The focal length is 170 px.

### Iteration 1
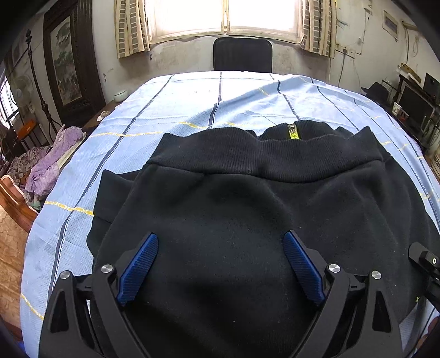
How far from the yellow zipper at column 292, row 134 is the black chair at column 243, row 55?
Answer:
114.1 centimetres
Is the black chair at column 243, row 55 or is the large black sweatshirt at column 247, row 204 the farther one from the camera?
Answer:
the black chair
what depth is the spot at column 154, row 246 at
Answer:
9.8 centimetres
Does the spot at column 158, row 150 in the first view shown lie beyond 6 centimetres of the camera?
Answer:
yes
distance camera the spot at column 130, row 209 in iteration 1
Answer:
11.5 centimetres

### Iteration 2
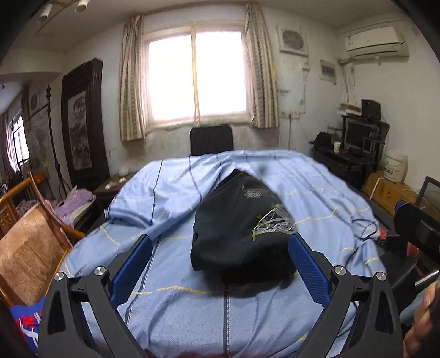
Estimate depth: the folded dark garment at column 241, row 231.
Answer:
23.9 centimetres
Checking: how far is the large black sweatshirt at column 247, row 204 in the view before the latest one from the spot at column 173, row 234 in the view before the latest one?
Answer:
5.4 centimetres
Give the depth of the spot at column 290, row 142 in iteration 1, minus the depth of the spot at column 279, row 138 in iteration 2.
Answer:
-149.6 centimetres
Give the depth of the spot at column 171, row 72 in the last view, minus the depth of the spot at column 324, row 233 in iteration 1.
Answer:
125.3 centimetres
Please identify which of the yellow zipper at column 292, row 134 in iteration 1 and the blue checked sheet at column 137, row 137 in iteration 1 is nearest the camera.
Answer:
the yellow zipper
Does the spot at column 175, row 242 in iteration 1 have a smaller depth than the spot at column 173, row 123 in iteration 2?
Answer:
yes
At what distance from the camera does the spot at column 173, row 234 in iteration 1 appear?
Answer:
10.6 centimetres
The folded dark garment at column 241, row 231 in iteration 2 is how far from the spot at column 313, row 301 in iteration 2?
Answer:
16.0 centimetres
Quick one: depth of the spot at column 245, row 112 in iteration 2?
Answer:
156.0 centimetres
